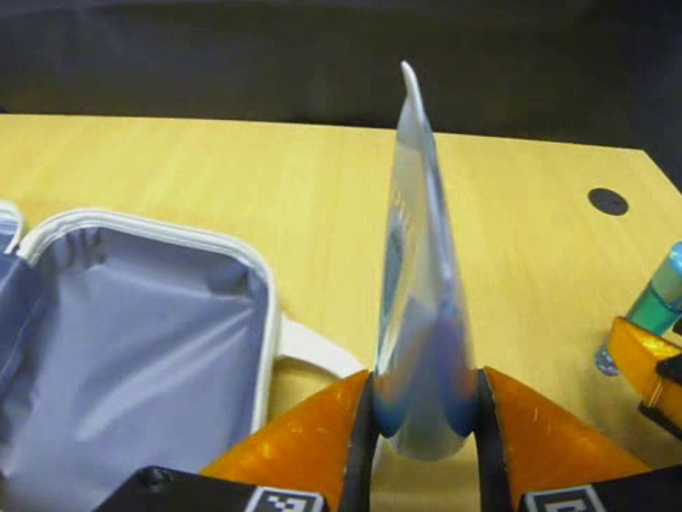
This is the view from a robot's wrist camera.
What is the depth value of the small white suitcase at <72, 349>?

Approximately 30.2 cm

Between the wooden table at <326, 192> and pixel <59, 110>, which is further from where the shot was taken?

Pixel <59, 110>

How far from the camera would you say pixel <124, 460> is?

Approximately 25.5 cm

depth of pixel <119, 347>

Approximately 31.1 cm

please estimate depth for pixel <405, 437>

Approximately 12.1 cm

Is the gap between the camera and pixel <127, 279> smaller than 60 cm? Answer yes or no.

Yes

